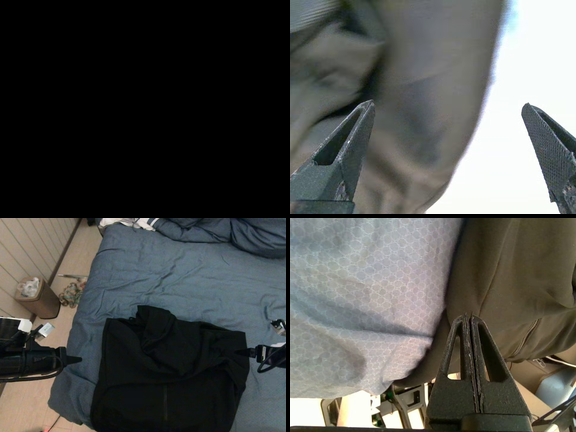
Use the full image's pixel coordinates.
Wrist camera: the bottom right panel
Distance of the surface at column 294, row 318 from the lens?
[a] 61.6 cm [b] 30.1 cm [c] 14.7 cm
c
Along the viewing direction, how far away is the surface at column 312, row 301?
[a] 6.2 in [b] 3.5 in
a
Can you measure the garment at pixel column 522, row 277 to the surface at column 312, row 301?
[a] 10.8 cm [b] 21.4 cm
b
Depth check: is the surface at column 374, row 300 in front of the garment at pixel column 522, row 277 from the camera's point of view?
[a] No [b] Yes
b
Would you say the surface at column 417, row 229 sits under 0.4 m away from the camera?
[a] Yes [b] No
a
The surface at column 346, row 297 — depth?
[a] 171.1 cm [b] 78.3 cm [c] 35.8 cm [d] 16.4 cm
d
